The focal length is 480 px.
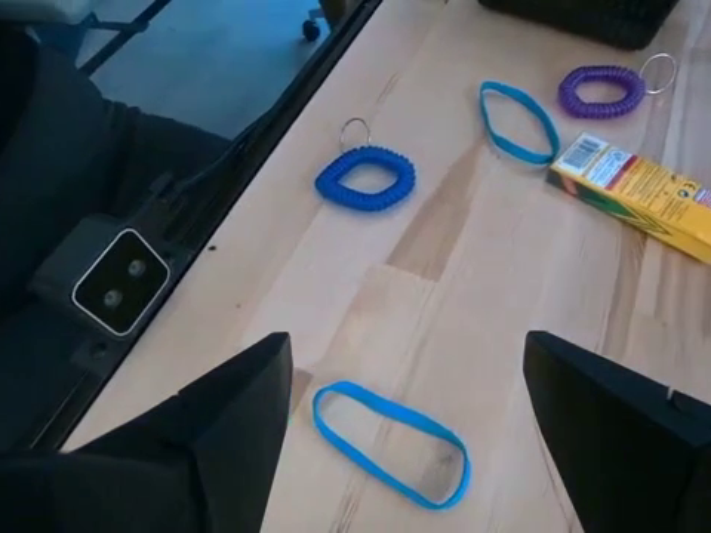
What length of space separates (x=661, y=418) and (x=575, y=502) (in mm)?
30

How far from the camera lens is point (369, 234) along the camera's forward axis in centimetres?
27.2

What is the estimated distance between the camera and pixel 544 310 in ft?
0.776

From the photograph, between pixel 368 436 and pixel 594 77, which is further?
pixel 594 77

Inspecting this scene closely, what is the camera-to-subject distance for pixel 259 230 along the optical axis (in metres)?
0.283

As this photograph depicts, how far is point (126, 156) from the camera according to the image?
23.73 inches

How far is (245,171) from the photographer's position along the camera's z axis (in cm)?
30.9

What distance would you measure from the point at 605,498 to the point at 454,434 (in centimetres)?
13.6

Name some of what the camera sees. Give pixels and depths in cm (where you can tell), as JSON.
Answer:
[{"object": "blue coil", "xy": [366, 178], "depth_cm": 29.3}, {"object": "yellow packet", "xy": [648, 196], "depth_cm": 24.7}, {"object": "blue band", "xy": [391, 443]}, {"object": "purple coil", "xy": [600, 89], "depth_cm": 31.2}]

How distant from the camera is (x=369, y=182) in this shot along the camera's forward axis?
0.956 feet

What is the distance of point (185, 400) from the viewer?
0.072 meters

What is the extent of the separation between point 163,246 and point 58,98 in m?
0.389

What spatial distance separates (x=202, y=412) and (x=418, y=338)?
0.583 ft

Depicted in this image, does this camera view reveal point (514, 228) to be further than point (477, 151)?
No

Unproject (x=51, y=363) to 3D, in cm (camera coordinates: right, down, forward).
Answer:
(-27.8, 8.9, 44.6)

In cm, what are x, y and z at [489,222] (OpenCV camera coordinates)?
(7.5, -2.4, 26.7)

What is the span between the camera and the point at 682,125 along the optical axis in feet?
0.946
